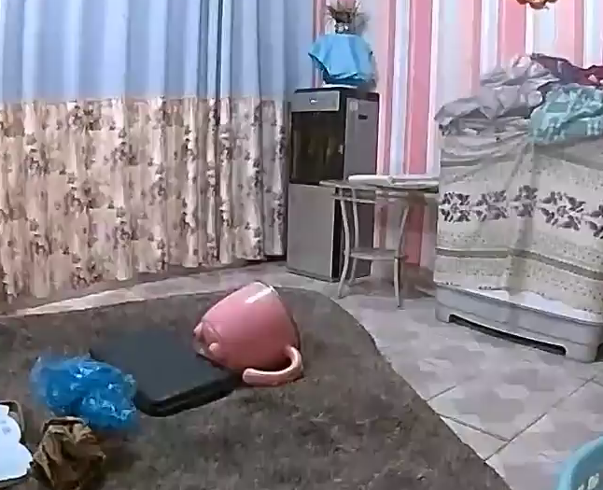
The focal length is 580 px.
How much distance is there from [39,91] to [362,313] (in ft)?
5.836

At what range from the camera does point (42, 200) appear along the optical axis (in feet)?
8.166

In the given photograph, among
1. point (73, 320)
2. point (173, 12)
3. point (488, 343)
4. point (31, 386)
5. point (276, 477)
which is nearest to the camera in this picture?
point (276, 477)

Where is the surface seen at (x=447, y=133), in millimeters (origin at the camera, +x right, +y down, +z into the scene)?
(579, -465, 2259)

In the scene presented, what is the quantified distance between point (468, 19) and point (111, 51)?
5.627ft

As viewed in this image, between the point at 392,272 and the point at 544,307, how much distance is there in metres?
1.018

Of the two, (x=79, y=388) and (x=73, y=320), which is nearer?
(x=79, y=388)

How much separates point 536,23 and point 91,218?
2.273 meters

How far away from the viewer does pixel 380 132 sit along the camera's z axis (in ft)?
10.191

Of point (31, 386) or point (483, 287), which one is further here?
point (483, 287)

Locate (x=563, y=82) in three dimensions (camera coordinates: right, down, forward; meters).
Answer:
(1.004, -0.685, 2.052)

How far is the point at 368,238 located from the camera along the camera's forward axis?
2.997 metres

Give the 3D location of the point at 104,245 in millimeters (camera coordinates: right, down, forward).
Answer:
(-974, -23, 2746)

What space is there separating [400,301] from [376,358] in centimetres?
212.6

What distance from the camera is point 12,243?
2.408 metres

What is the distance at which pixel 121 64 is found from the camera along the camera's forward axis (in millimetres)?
2640

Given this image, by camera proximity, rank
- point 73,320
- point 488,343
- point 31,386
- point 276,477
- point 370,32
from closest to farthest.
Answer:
point 276,477, point 31,386, point 73,320, point 488,343, point 370,32

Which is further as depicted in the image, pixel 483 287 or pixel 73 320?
pixel 483 287

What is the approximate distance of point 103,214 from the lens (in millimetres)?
2720

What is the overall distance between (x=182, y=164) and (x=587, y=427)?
228.0 centimetres

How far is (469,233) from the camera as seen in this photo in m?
2.208

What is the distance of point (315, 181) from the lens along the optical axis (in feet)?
10.125

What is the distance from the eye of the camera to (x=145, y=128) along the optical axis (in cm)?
278.5
